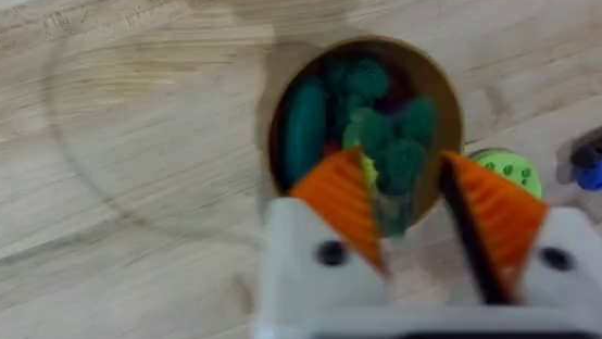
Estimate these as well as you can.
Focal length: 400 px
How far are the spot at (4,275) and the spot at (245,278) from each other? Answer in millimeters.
208 millimeters

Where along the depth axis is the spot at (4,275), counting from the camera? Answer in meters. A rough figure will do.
0.35 meters

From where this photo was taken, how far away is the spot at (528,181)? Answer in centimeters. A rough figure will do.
39 centimeters

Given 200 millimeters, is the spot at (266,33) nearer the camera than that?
no

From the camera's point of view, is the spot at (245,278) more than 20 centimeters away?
yes

